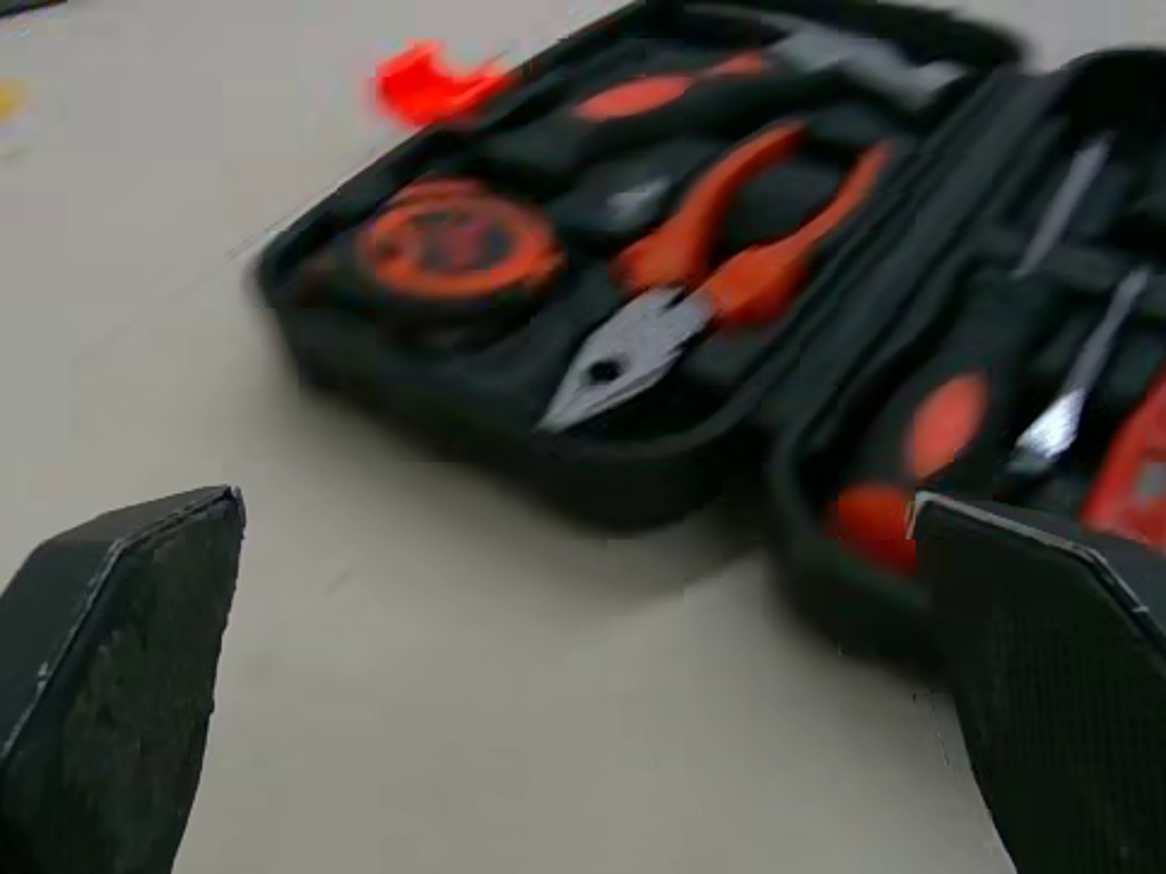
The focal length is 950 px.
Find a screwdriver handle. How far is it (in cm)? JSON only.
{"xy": [945, 422], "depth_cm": 22.0}
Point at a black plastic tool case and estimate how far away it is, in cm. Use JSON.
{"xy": [1147, 829], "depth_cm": 6.3}
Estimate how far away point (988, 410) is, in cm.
22.3
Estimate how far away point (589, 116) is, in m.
0.314
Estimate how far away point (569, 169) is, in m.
0.298
